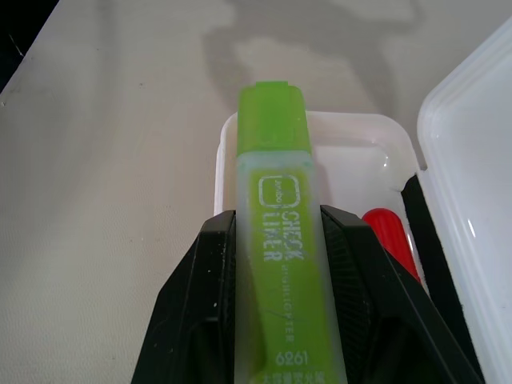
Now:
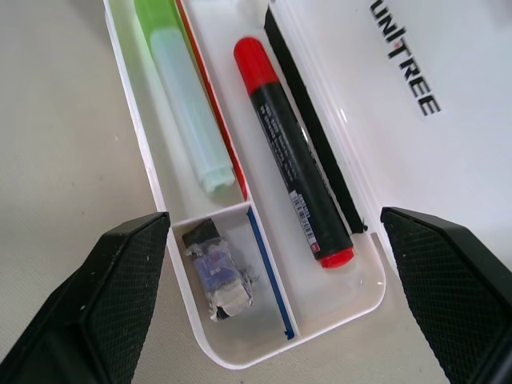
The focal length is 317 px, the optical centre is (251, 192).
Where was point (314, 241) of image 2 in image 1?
out of view
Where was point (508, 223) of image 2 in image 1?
out of view
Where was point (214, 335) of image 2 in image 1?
out of view
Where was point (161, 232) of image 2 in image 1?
on the gripper
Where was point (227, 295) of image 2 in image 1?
out of view
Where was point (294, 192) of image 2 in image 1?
out of view
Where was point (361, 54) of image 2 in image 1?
out of view
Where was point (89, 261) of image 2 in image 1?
on the gripper
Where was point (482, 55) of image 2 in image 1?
out of view
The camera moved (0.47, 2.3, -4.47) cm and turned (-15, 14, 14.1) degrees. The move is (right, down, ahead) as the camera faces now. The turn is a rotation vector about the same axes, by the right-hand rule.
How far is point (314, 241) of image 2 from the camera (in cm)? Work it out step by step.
Same point in image 1: out of view, so can't triangulate
Estimated depth ≈ 13.8 cm
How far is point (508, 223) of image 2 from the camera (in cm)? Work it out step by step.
Same point in image 1: out of view, so can't triangulate
Estimated depth ≈ 9.6 cm
